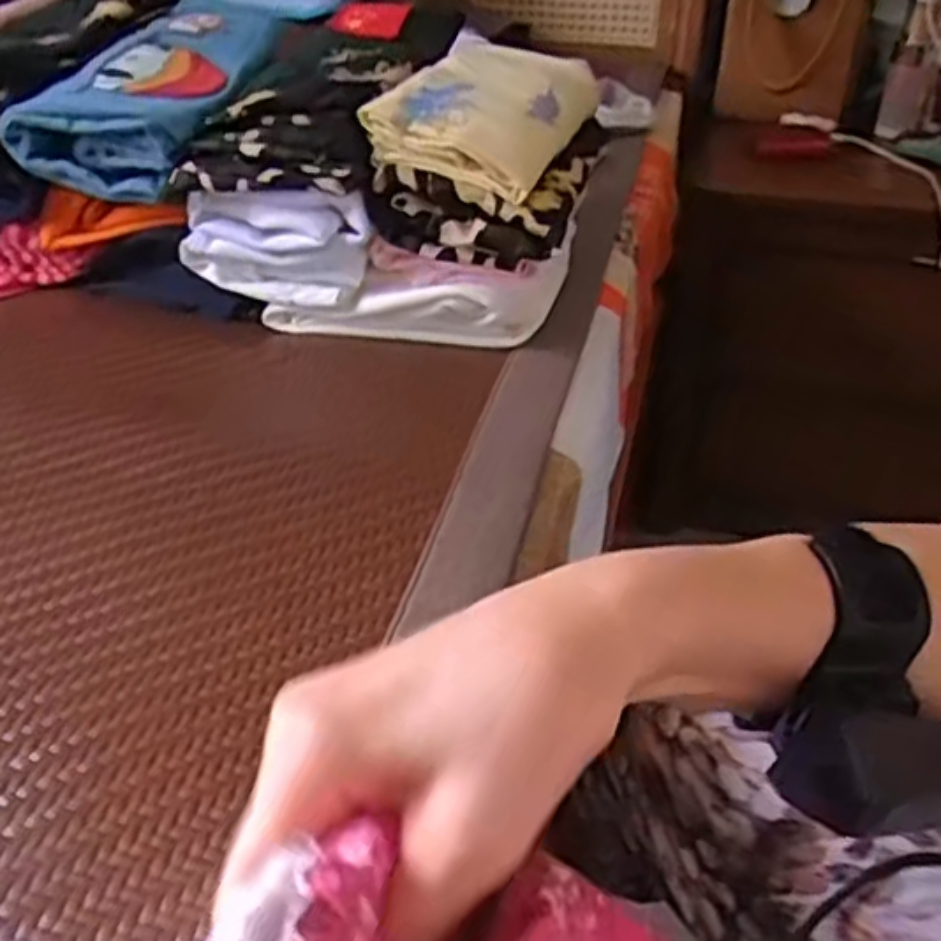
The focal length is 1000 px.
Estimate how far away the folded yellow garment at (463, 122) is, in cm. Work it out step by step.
Endpoints: (356, 113), (594, 113)
Physical size ≈ 15.4 cm
Apparent size = 594 − 356 = 238 px
Distance = focal length × physical size ÷ apparent size = 1000 × 15.4 ÷ 238 = 64.7 cm
